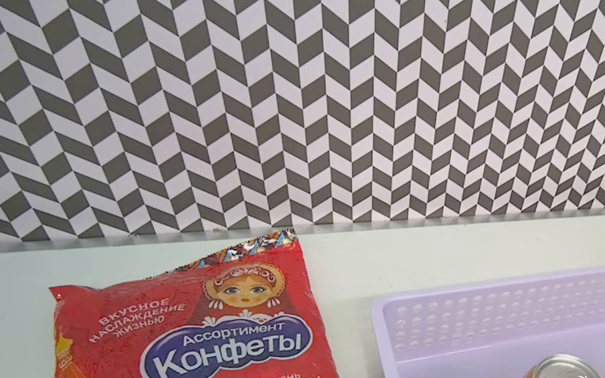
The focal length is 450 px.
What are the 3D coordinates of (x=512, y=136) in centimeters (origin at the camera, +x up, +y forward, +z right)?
(7.0, 56.6, 27.2)

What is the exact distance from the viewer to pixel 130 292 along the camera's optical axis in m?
0.460

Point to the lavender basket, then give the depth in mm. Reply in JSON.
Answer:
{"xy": [508, 301], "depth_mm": 408}

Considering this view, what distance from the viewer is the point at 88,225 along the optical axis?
596mm

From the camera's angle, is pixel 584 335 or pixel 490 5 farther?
pixel 490 5

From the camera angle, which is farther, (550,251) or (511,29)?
(550,251)

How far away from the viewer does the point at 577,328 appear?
1.440ft

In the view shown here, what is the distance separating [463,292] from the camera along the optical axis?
1.293 feet

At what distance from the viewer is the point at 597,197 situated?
62.3 cm

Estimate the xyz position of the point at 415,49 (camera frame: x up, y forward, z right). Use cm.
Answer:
(13.8, 51.1, 12.5)

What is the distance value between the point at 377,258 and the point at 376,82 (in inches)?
7.40

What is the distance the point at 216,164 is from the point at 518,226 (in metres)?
0.392

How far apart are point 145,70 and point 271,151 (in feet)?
0.419

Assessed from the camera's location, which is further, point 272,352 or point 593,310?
point 593,310

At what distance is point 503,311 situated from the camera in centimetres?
41.3

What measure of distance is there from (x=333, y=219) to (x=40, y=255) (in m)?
0.309

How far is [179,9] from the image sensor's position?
1.623 feet

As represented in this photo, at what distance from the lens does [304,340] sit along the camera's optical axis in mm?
396
